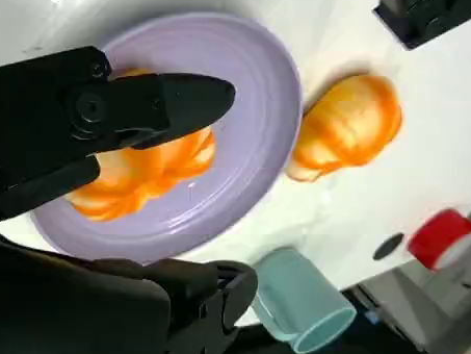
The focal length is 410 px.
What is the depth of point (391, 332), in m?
1.012
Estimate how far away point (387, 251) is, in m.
0.616
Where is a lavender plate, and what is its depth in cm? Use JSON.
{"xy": [220, 45], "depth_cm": 24.4}
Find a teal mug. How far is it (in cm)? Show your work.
Location: (296, 304)
Endpoints: (257, 263), (332, 340)
Apparent size = sqrt((332 - 257)^2 + (340 - 263)^2) = 107 px
Real size: about 11.9 cm
Distance = focal length * real size / apparent size = 410 * 11.9 / 107 = 45.6 cm
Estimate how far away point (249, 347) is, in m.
0.940
